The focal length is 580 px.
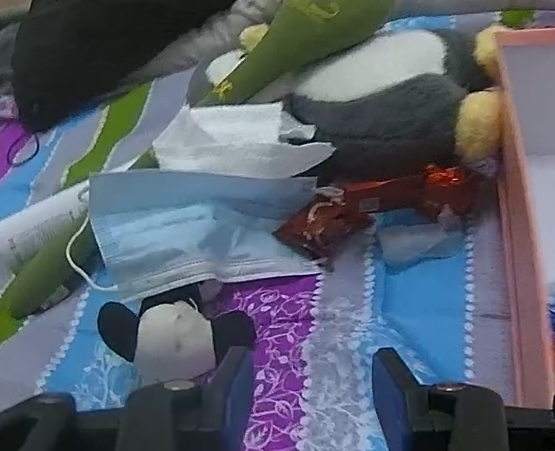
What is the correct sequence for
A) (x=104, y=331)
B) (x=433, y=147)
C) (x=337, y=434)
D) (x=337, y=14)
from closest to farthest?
(x=337, y=434)
(x=104, y=331)
(x=433, y=147)
(x=337, y=14)

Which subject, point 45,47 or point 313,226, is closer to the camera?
point 313,226

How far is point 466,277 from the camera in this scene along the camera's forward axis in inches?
15.32

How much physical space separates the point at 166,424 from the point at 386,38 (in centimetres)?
44.5

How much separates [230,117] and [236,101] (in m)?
0.034

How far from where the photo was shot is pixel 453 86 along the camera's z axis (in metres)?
0.425

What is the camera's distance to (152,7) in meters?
0.688

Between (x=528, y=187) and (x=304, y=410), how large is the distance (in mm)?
184

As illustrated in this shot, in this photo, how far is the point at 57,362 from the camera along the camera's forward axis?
415mm

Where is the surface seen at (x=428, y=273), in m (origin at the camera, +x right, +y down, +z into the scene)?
(0.107, 0.034, 0.402)

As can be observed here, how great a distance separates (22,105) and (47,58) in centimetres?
8.3

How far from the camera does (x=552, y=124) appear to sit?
1.476 ft

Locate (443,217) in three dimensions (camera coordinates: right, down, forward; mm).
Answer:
(123, -6, 417)

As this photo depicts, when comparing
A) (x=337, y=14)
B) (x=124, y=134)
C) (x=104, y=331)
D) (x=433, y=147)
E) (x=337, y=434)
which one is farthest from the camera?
(x=124, y=134)

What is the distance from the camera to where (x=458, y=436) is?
0.079 m

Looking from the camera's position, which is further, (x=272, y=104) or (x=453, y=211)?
(x=272, y=104)

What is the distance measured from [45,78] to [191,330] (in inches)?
20.08

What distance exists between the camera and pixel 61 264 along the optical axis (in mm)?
476

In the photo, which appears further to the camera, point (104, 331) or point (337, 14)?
point (337, 14)

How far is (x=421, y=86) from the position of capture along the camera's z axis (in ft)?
1.374

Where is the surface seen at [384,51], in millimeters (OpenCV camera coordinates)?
(88, -144, 460)

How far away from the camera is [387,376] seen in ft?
0.392

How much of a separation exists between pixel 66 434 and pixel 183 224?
31.6 centimetres
